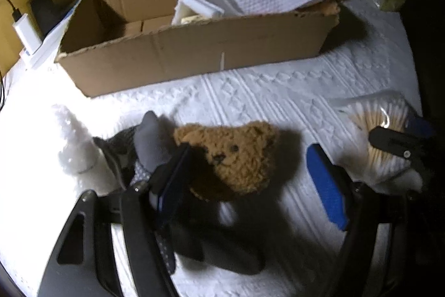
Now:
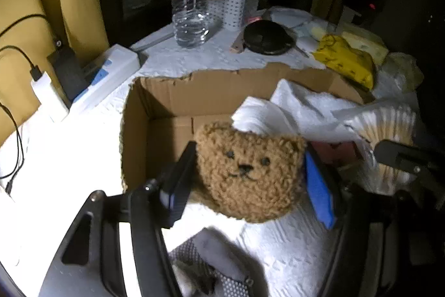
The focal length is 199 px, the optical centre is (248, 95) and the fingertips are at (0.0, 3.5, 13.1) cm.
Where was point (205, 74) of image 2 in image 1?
out of view
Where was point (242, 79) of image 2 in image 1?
out of view
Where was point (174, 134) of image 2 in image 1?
[124, 35]
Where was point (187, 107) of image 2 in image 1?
[138, 13]
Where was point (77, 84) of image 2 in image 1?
[50, 18]
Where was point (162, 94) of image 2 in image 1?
[114, 1]
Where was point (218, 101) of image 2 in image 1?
[164, 2]
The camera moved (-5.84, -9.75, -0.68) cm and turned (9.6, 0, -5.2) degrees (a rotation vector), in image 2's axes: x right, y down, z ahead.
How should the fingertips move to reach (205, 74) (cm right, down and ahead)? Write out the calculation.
Same point in image 1: out of view, so can't triangulate
Estimated depth ≈ 20.6 cm
Right of the camera = (x - centre x) * depth / focal length = (205 - 248) * 20.6 / 199 = -4.5 cm
Down from the camera = (y - centre y) * depth / focal length = (74 - 95) * 20.6 / 199 = -2.2 cm
Offset = (right, down, depth) - fingertips = (-4.5, -2.2, 20.6) - (0.0, 3.5, 13.1) = (-4.5, -5.7, 7.5) cm
Between the fingers? no
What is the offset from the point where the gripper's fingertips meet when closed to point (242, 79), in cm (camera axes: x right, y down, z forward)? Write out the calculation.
Same point in image 1: out of view, so can't triangulate
Estimated depth ≈ 22.4 cm
Right of the camera = (x - centre x) * depth / focal length = (242 - 248) * 22.4 / 199 = -0.7 cm
Down from the camera = (y - centre y) * depth / focal length = (79 - 95) * 22.4 / 199 = -1.8 cm
Offset = (right, down, depth) - fingertips = (-0.7, -1.8, 22.4) - (0.0, 3.5, 13.1) = (-0.7, -5.3, 9.3) cm
Between the fingers? no
